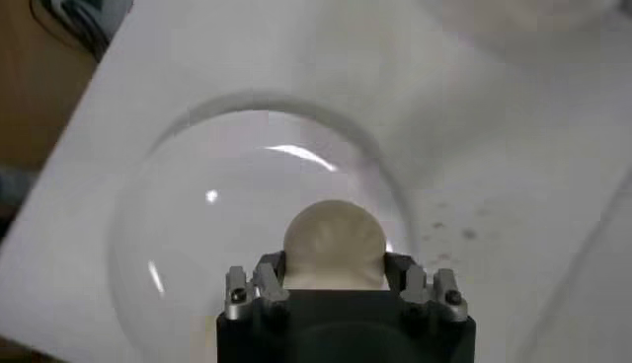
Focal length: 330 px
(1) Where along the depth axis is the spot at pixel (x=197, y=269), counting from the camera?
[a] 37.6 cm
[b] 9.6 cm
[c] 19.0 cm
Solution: [a] 37.6 cm
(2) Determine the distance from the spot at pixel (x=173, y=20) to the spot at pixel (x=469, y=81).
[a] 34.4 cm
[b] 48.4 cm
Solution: [a] 34.4 cm
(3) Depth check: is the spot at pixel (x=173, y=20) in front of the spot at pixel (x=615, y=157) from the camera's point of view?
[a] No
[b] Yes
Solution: [b] Yes
